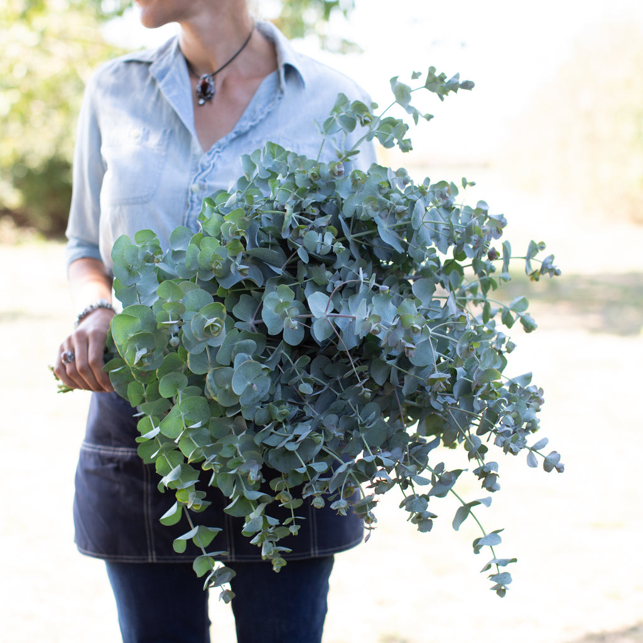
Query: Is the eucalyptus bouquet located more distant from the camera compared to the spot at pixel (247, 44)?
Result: no
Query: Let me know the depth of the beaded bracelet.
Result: 5.1 ft
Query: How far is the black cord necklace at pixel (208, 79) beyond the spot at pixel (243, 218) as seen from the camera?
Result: 1.3 ft
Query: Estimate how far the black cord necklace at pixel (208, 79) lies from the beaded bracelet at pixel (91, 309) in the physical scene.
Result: 1.3 ft
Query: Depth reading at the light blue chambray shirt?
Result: 5.3 ft
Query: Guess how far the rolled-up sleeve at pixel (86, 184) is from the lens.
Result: 5.6 ft
